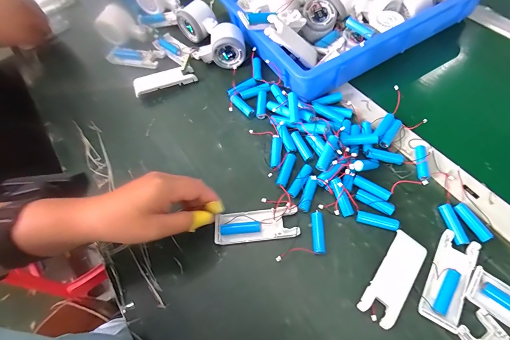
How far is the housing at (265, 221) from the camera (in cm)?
35.0
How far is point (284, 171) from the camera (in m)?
0.382
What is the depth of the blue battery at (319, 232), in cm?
34.4
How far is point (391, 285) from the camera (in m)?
0.305
